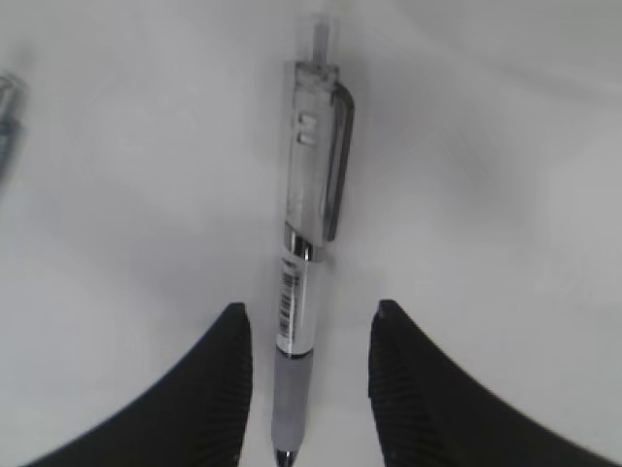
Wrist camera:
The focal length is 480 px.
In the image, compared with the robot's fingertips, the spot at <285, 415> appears lower.
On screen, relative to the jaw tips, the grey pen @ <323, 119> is higher.
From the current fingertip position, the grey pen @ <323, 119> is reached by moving 4 mm to the right, 46 mm up and 17 mm forward.
